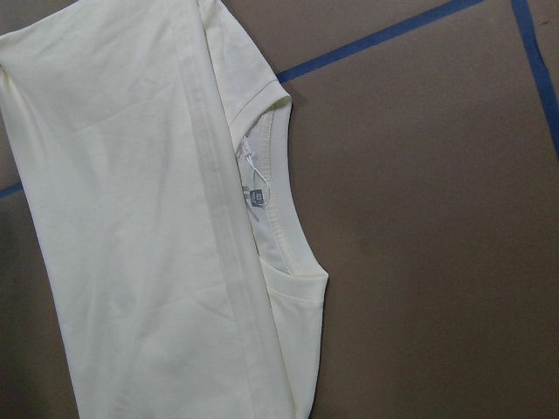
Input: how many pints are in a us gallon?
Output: 8 pints
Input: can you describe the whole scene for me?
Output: a pale cream shirt is folded over on itself on the left side of a plain brown surface, with its collar and a small tag showing. strips of blue tape run across the surface, and the right side is mostly empty.
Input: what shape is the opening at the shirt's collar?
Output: curved, like part of an oval
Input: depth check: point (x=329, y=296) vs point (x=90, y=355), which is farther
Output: point (x=90, y=355)
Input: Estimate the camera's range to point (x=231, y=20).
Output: 15.4 inches
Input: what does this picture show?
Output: a folded cream-colored shirt lying on a brown surface marked with blue tape.
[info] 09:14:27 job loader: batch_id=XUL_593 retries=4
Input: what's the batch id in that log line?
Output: the batch id is XUL_593.
